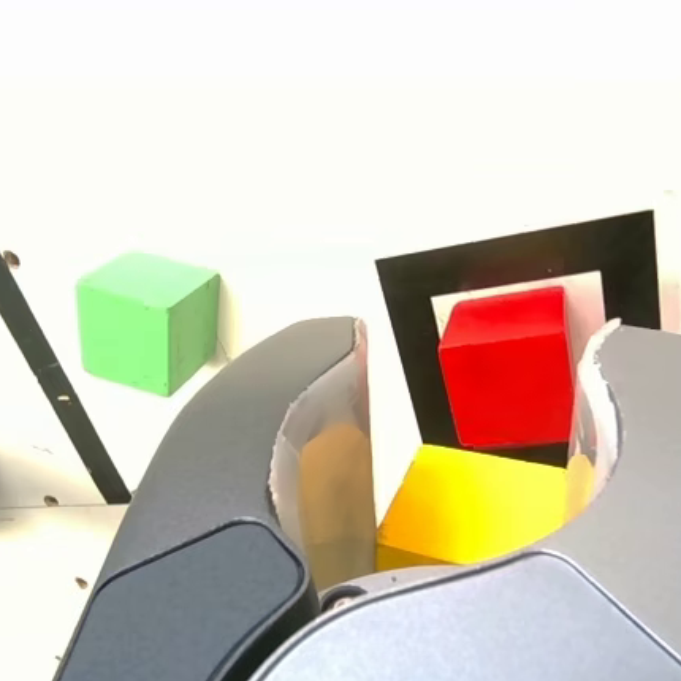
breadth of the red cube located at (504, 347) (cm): 4
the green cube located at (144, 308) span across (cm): 5
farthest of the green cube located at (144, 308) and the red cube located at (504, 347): green cube
